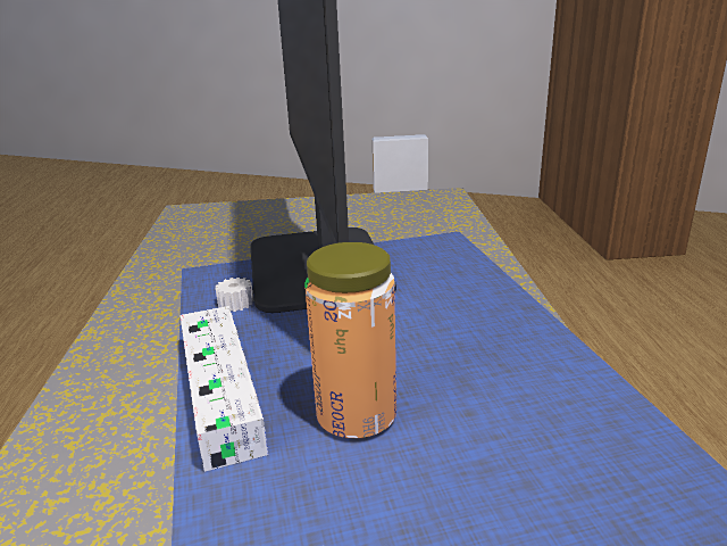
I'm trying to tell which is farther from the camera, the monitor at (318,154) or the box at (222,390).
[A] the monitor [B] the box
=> A
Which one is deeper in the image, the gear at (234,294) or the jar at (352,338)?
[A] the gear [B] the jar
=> A
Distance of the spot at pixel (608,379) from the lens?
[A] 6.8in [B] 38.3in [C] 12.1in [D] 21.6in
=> D
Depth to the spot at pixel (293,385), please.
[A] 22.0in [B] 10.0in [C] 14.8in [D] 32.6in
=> A
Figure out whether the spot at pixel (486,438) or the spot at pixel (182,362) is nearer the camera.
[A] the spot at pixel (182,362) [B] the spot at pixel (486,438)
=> B
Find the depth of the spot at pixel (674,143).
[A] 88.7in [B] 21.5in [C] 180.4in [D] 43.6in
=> A
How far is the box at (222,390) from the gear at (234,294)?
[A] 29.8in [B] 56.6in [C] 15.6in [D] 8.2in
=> D
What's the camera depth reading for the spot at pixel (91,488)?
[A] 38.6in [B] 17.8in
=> B
